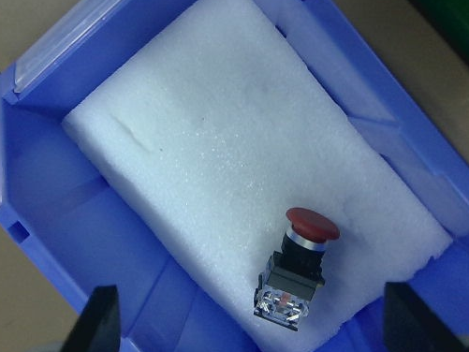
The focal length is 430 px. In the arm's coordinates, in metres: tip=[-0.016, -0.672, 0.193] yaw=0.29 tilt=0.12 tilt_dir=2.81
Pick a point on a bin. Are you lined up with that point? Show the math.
Bin: pixel (254, 329)
Spot straight below the gripper: (254, 206)
Offset right in the image ≈ -0.002 m
Offset up in the image ≈ -0.094 m
Image right, in the arm's axes = (cos(yaw), sin(yaw)) = (cos(0.29), sin(0.29)) = (0.958, 0.286)
Image up, in the arm's axes = (-sin(yaw), cos(yaw)) = (-0.286, 0.958)
Move = offset right · image right + offset up · image up = -0.002 · (0.958, 0.286) + (-0.094) · (-0.286, 0.958) = (0.025, -0.091) m
Target = tip + move = (-0.016, -0.672) + (0.025, -0.091) = (0.009, -0.763) m
Distance to move = √(0.025² + (-0.091)²) = 0.094 m
Lined up (within 0.02 m)? 0.094 ≥ 0.02, so no
